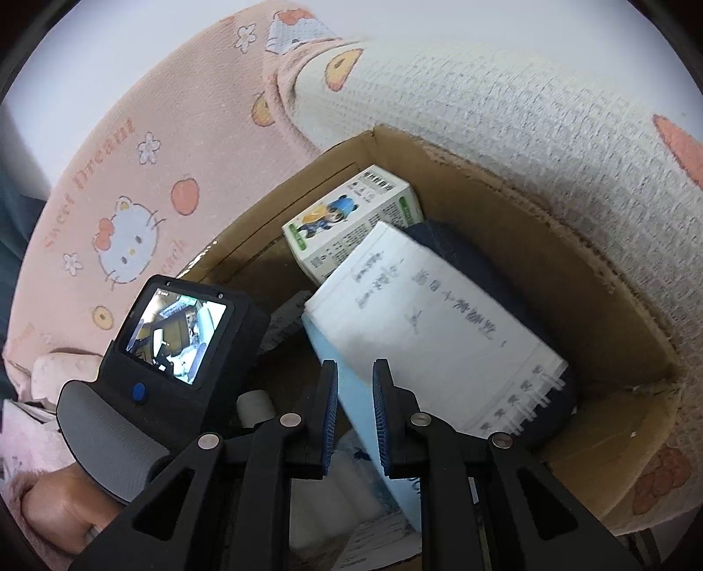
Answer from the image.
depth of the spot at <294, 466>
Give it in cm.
6.1 cm
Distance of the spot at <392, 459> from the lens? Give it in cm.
6.4 cm
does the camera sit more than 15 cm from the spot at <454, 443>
No
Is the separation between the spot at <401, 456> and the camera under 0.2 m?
Yes
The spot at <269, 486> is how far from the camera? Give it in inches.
1.9 in
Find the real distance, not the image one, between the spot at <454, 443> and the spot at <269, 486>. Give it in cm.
4.8 cm
